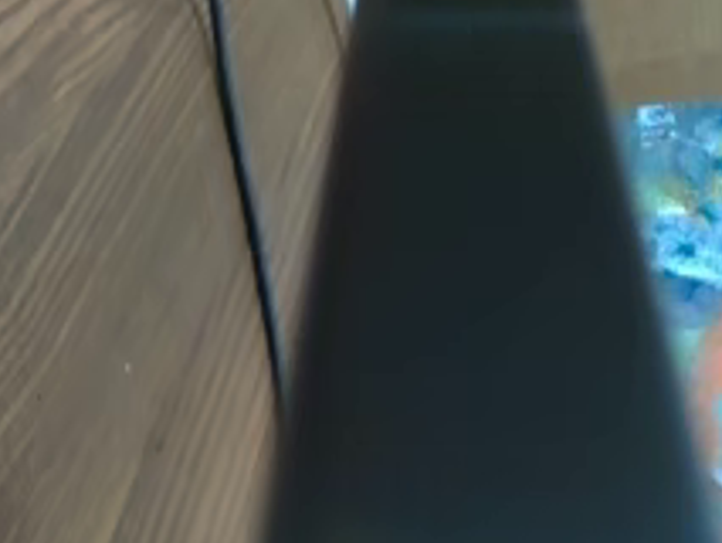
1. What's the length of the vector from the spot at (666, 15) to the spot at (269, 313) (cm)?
55.7 centimeters.
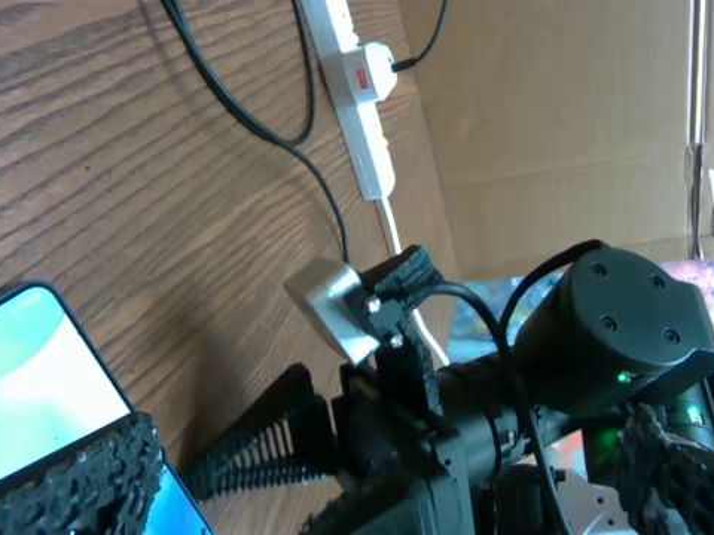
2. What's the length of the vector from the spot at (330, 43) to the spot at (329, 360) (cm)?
28.3 centimeters.
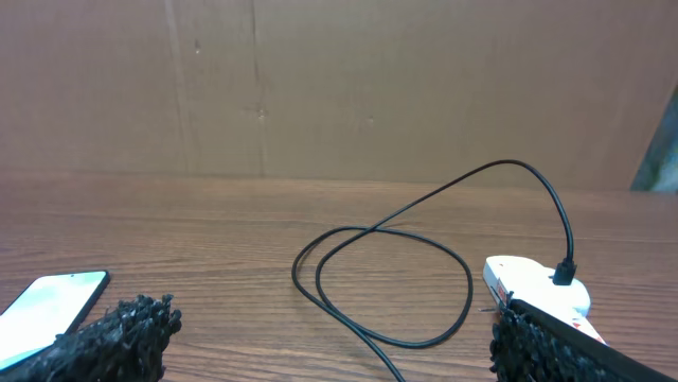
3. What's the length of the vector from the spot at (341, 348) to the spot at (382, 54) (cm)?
43.1 centimeters.
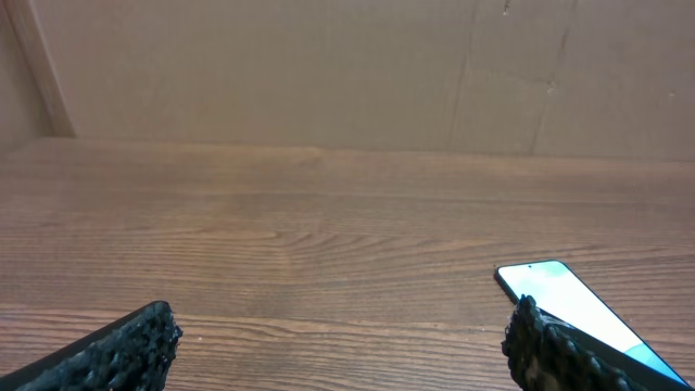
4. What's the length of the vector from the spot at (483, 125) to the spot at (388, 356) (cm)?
45.1 centimeters.
